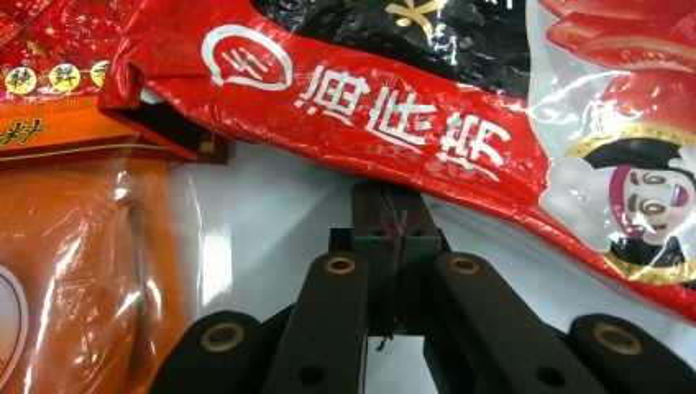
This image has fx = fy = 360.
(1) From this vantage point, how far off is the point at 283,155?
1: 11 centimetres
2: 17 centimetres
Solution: 1
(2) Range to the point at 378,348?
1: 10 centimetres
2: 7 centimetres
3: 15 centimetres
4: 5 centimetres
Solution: 1
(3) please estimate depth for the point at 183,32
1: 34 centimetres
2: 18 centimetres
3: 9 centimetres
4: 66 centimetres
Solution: 3
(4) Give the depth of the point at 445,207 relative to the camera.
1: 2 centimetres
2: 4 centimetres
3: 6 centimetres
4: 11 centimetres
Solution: 4
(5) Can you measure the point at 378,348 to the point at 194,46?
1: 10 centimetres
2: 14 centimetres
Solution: 1
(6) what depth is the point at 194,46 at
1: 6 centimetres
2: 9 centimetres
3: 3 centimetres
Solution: 2
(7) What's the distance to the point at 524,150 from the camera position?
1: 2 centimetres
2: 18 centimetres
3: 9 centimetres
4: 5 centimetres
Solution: 3
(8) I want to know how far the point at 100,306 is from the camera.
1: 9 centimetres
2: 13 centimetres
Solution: 1
